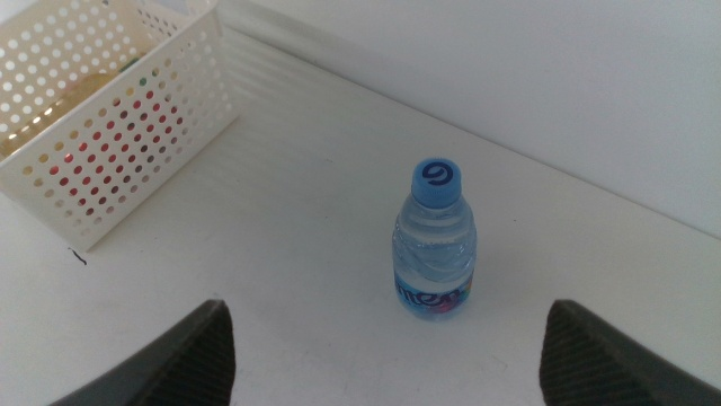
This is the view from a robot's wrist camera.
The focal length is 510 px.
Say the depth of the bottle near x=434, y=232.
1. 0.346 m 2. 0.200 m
1
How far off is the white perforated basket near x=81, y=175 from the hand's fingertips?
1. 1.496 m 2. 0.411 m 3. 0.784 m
2
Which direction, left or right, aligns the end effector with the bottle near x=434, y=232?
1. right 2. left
1
